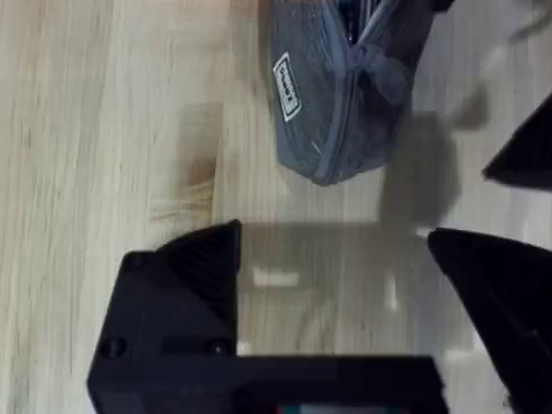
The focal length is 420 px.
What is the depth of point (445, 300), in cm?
27.6
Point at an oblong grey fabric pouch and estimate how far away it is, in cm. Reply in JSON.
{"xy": [343, 74], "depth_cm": 20.8}
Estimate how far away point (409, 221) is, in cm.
28.5
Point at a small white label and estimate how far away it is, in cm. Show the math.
Pixel: (282, 69)
Endpoints: (279, 58), (294, 116)
Apparent size = sqrt((294 - 279)^2 + (116 - 58)^2) = 60 px
Actual size: about 3.9 cm
Depth = focal length * actual size / apparent size = 420 * 3.9 / 60 = 27.3 cm
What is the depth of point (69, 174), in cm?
31.5
